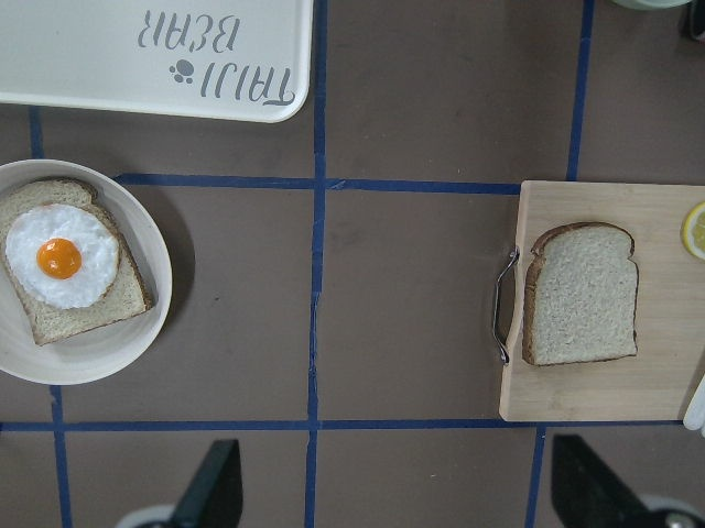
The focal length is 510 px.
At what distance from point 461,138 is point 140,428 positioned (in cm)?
41.1

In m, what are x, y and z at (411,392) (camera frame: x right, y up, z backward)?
(0.056, -0.127, -0.509)

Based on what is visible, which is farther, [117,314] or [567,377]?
[567,377]

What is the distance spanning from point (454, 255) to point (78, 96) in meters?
0.36

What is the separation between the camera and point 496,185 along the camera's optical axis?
47.7 centimetres

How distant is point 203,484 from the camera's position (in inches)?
4.72

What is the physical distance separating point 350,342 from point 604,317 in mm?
242

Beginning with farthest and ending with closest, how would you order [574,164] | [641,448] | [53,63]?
[641,448] > [574,164] > [53,63]

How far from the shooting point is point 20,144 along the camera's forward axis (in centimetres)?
43.9

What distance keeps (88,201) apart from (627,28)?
49.6 centimetres

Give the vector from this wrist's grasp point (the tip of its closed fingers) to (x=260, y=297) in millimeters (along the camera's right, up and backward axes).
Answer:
(-100, 26, -320)

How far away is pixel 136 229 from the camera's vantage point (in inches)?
17.91

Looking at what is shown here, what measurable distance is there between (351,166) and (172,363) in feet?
0.82

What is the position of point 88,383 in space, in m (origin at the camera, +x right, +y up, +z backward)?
(-0.252, -0.113, -0.484)

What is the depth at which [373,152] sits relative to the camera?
46.2cm

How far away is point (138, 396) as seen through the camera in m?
0.49

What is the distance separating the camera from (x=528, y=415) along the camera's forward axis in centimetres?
50.8

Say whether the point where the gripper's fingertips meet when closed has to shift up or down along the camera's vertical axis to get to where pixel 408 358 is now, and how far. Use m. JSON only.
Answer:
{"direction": "down", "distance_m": 0.035}

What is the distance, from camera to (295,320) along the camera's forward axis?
486 millimetres

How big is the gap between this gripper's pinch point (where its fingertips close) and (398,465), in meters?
0.39

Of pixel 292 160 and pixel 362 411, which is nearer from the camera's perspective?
pixel 292 160

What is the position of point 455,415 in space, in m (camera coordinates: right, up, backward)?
(0.102, -0.153, -0.518)

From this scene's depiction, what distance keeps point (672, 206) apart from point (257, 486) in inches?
19.14

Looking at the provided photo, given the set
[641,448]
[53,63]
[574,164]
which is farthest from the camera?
[641,448]

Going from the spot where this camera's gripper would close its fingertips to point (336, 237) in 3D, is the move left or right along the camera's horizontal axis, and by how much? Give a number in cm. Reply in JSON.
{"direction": "left", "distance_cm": 2.9}

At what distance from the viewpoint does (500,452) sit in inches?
20.85

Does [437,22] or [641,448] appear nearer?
[437,22]
